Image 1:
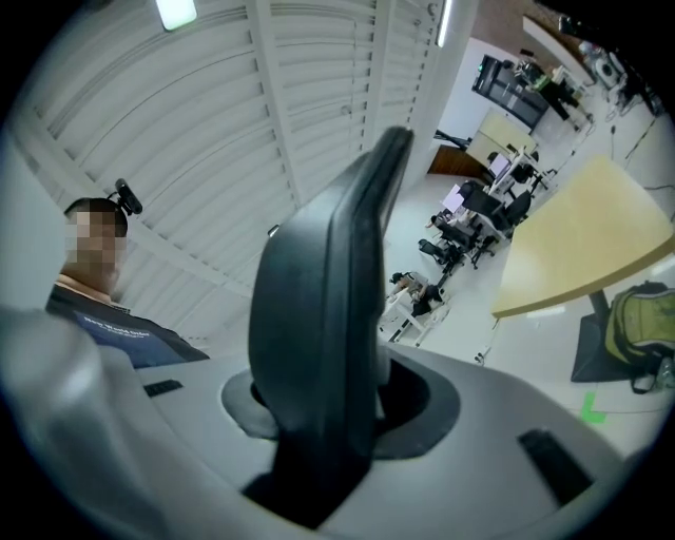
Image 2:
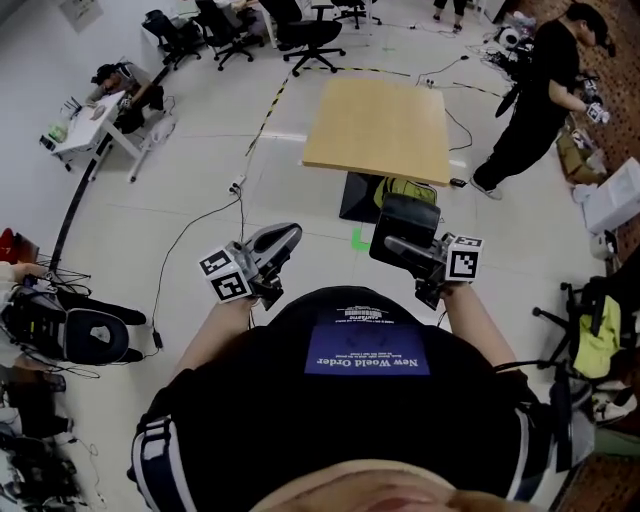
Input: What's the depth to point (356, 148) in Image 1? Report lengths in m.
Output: 2.44
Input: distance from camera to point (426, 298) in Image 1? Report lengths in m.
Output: 2.76
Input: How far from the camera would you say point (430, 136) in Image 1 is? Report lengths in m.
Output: 3.28
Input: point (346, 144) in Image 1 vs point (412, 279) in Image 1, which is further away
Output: point (412, 279) in Image 1
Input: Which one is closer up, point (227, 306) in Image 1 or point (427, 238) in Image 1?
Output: point (227, 306) in Image 1
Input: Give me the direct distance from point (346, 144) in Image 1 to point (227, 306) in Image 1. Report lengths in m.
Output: 3.87
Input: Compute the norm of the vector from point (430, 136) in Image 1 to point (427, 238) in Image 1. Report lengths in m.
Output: 2.84
